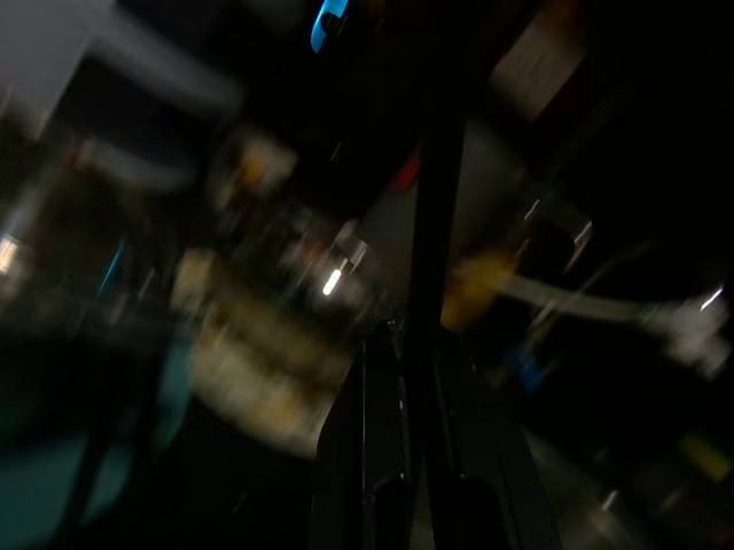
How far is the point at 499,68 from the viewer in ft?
1.88

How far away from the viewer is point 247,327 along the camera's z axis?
12.05 inches

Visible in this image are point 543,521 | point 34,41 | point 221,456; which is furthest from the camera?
point 34,41

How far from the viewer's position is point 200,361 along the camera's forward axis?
0.872 feet

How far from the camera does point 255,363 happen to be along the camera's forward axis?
0.983 ft

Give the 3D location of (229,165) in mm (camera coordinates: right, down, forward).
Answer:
(-149, -109, 510)

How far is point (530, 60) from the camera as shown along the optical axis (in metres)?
0.57

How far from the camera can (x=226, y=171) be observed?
509 mm

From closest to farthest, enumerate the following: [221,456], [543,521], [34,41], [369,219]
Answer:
[543,521] → [221,456] → [34,41] → [369,219]

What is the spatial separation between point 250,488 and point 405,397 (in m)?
0.18

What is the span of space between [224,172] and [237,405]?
1.029 feet

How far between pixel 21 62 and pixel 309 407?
0.31 metres

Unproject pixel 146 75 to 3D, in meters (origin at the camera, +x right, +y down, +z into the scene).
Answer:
(-0.177, -0.152, 0.375)

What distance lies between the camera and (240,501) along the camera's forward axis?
0.22 m

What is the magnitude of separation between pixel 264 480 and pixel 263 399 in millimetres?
53

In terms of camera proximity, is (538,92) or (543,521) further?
(538,92)

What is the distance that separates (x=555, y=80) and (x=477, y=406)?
600 mm

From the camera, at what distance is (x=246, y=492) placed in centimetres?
22.4

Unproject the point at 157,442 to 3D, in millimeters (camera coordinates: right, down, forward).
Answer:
(-89, 75, 198)

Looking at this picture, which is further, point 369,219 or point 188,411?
point 369,219

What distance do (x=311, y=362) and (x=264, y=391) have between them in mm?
38

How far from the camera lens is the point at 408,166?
53.7 centimetres

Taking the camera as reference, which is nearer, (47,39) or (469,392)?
(469,392)
